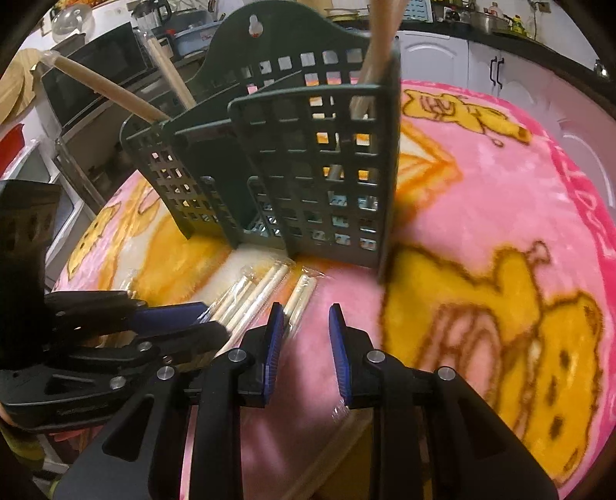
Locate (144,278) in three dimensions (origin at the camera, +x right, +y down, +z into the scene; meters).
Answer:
(-0.152, 0.024, 0.184)

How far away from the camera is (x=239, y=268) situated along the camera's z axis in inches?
6.54

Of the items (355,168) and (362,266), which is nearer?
(355,168)

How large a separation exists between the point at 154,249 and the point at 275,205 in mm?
161

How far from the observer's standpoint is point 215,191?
137 mm

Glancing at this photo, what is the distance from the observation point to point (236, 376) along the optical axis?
0.070 metres

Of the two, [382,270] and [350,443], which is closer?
[350,443]

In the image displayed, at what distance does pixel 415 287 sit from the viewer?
0.425 ft

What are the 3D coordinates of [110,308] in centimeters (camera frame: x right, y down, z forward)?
(-12.4, 3.5, 10.8)

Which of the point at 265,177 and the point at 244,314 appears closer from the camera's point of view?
the point at 265,177

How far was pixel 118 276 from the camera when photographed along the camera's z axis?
197 millimetres

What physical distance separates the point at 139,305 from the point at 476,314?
0.211m

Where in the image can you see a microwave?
[121, 56]

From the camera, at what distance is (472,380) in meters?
0.089

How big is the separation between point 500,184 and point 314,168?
0.196 metres

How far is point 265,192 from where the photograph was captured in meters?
0.117

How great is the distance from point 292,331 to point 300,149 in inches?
3.80

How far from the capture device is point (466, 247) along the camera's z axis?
136 millimetres

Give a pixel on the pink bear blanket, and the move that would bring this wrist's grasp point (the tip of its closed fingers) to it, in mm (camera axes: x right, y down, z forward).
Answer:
[481,212], offset (139, -69, 20)

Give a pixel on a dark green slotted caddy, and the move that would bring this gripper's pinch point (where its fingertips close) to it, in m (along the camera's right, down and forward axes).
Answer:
[319,162], offset (0.004, -0.074, -0.037)
